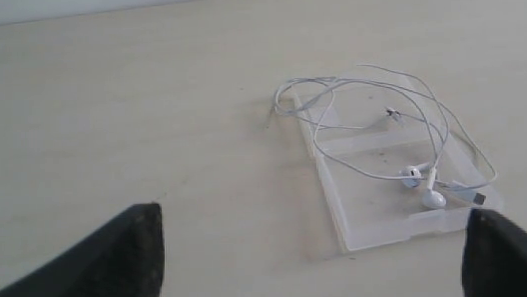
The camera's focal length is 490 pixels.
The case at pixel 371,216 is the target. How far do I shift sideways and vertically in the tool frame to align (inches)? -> 1.5 right and 4.6 down
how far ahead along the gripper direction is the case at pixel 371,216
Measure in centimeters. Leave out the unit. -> 19.1
